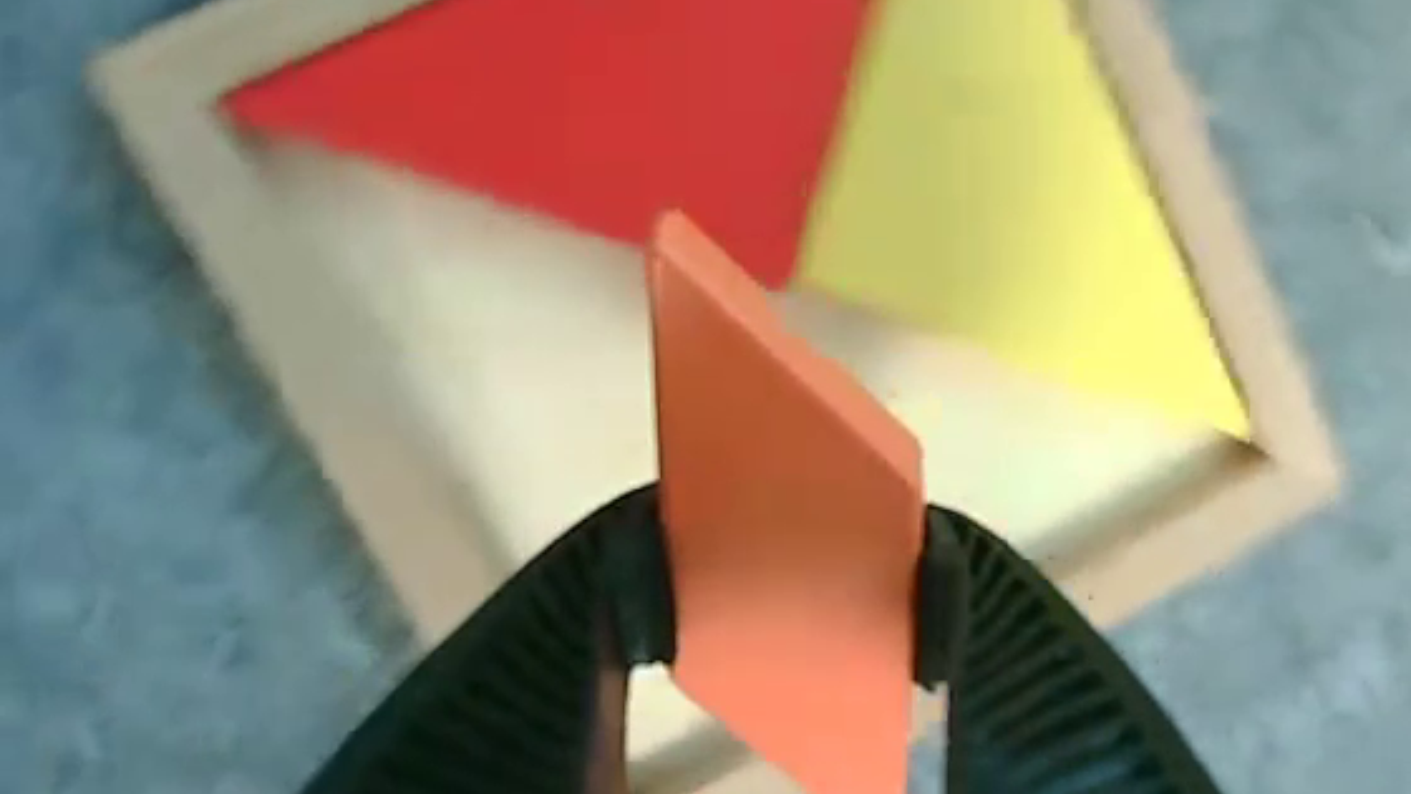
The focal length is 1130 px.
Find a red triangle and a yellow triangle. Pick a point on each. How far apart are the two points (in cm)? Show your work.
Red triangle: at (633, 66), depth ≈ 14.1 cm
Yellow triangle: at (996, 195), depth ≈ 15.2 cm
Offset across the image ≈ 4.9 cm
Depth offset = 15.2 - 14.1 = 1.1 cm
Straight-line distance = √(offset across the image² + depth offset²) = √(4.9² + 1.1²) = 5.0 cm
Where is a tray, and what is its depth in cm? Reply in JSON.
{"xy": [177, 142], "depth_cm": 13.1}
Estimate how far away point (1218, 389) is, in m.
0.16
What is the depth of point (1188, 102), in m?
0.16
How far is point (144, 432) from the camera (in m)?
0.14
